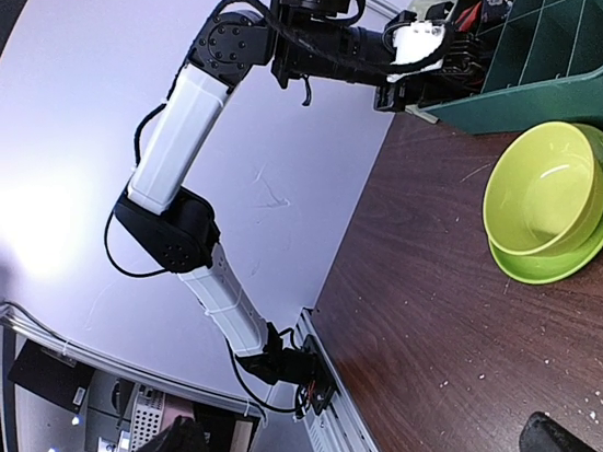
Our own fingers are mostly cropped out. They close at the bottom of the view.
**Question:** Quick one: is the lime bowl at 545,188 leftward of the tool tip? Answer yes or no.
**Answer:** No.

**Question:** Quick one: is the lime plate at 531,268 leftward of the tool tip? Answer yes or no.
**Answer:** No.

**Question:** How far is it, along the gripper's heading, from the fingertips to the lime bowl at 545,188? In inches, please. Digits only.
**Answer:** 9.0

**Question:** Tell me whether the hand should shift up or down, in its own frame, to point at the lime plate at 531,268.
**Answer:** down

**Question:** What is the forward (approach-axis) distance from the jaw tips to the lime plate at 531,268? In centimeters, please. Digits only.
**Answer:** 17.9

